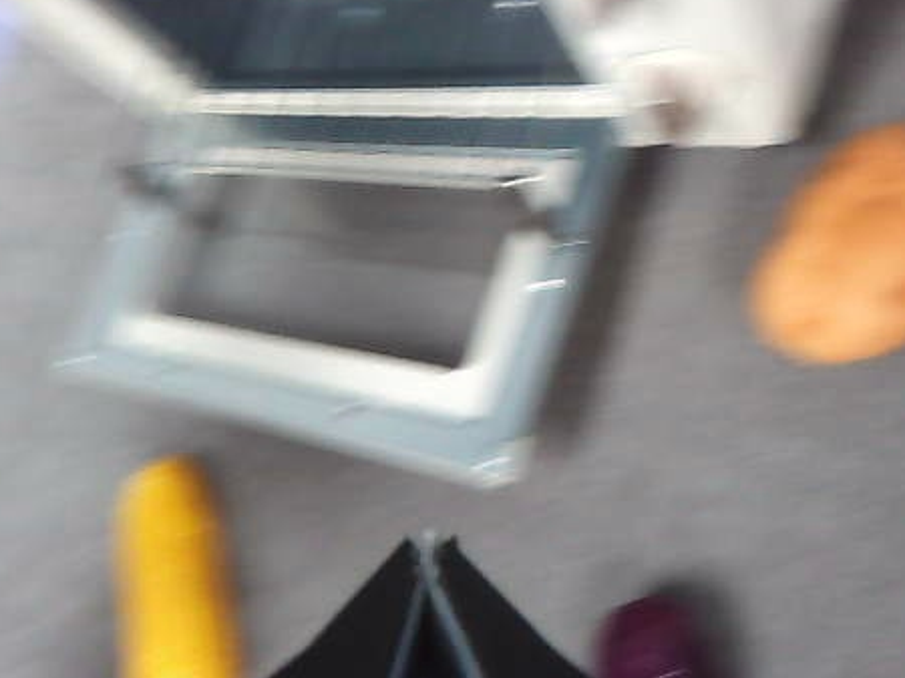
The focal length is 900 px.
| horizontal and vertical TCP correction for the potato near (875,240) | Right by 150 millimeters, up by 7 millimeters. |
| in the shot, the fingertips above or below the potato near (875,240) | Below. |
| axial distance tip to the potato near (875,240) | 190 millimeters. |
